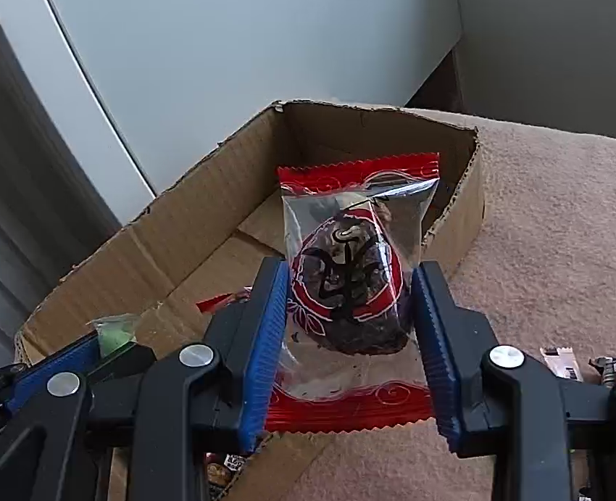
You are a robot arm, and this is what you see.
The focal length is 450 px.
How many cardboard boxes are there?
Just one
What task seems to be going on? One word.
Sorting
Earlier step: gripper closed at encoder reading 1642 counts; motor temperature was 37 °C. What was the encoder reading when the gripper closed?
1642 counts
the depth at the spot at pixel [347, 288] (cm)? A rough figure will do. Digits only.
11
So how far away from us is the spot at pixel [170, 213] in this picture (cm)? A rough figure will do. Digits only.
28
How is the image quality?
The image is a little soft and grainy, but the main objects are clear.
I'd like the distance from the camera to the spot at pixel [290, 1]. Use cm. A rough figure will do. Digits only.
39
